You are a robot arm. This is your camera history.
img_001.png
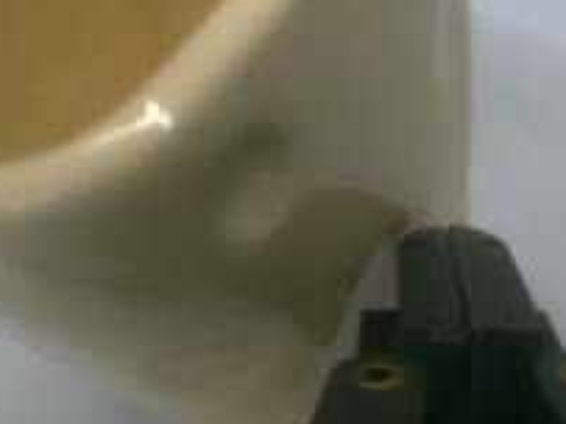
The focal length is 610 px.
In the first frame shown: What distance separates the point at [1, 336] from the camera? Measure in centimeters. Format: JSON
{"estimate_cm": 18}
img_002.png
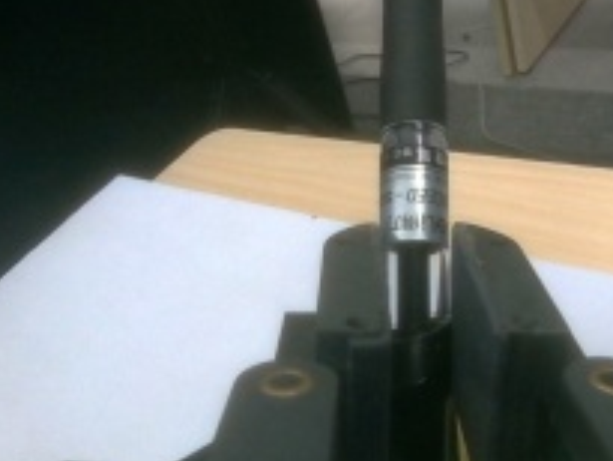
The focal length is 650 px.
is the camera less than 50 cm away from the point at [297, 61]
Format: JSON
{"estimate": false}
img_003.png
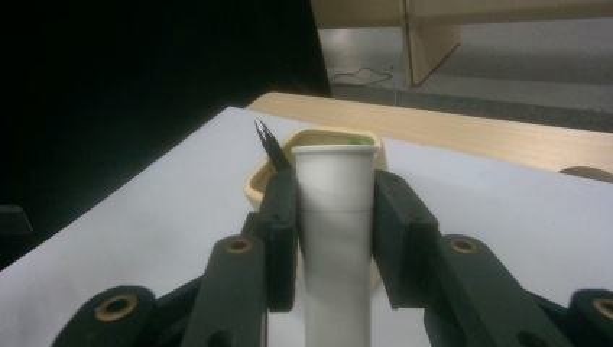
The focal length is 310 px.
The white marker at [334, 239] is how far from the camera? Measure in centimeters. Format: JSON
{"estimate_cm": 8}
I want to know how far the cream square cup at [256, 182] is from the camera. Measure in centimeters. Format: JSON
{"estimate_cm": 23}
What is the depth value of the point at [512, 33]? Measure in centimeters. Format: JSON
{"estimate_cm": 185}
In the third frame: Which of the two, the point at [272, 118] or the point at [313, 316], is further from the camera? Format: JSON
{"estimate": "point at [272, 118]"}
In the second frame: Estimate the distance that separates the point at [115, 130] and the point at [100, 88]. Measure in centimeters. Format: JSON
{"estimate_cm": 6}
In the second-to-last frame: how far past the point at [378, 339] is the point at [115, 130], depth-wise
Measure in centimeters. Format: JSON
{"estimate_cm": 92}
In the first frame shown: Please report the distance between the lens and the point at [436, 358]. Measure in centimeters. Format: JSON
{"estimate_cm": 7}
